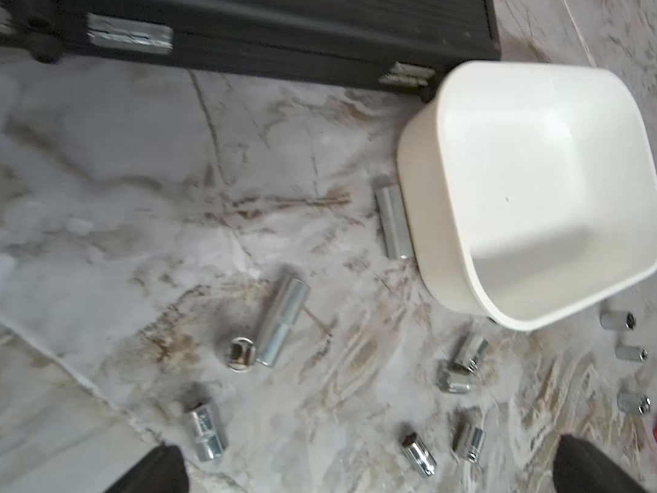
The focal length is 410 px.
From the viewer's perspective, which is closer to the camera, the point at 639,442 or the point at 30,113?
the point at 30,113

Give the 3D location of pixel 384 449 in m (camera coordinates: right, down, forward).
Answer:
(0.038, 0.122, 0.268)

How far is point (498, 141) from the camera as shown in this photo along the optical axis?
34.0cm

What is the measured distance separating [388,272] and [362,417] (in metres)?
0.09

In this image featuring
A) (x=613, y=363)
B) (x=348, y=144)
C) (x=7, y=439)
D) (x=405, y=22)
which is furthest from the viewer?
(x=613, y=363)

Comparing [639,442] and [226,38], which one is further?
[639,442]

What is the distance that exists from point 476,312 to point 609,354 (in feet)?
0.73

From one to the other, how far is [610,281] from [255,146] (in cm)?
27.3

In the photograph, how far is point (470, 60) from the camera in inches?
10.29

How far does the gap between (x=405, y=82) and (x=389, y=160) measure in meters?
0.05

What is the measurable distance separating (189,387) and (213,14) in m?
0.17

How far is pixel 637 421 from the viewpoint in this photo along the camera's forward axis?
0.39 m

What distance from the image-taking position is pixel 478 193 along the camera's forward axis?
323 mm

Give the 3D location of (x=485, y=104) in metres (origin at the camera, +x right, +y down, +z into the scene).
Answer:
(0.130, -0.109, 0.322)

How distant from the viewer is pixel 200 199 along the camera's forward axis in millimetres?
238

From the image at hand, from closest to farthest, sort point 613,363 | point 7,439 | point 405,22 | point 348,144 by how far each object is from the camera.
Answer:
1. point 7,439
2. point 405,22
3. point 348,144
4. point 613,363

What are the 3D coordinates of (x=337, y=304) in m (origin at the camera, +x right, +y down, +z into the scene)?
(0.007, 0.034, 0.266)

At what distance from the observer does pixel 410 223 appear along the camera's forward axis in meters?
0.28

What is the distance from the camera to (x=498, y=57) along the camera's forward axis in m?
0.27

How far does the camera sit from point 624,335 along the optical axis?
1.287 feet

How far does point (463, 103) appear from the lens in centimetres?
31.0

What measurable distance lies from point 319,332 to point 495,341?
0.498 ft

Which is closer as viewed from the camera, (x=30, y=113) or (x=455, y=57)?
(x=30, y=113)
